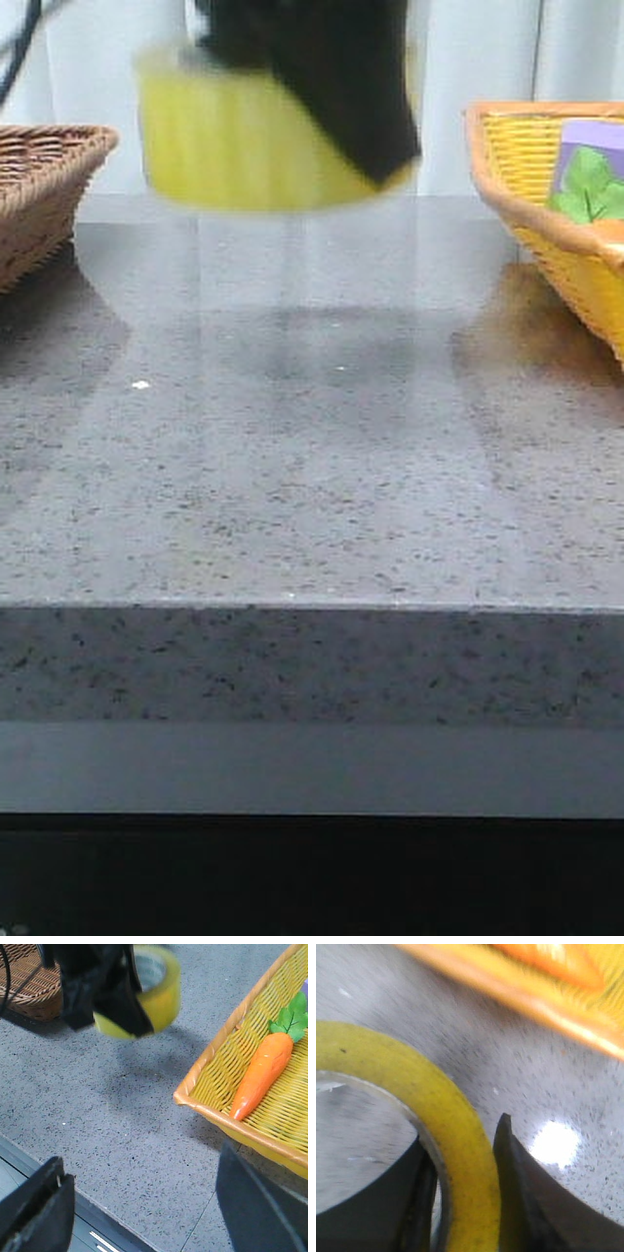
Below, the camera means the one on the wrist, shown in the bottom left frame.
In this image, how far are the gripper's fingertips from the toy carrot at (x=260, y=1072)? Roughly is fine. roughly 28 cm
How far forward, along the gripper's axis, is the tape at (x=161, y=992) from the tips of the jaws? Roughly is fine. roughly 22 cm
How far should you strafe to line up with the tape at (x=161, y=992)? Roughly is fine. right 2 cm
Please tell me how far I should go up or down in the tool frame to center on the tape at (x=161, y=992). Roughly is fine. up 5 cm
